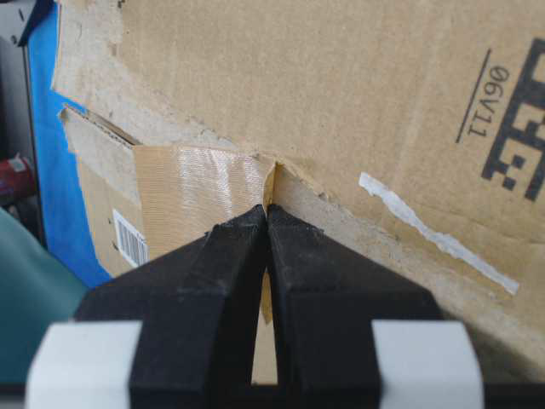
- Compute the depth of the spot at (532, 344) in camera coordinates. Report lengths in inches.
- 4 inches.
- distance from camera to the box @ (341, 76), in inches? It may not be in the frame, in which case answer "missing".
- 5 inches.
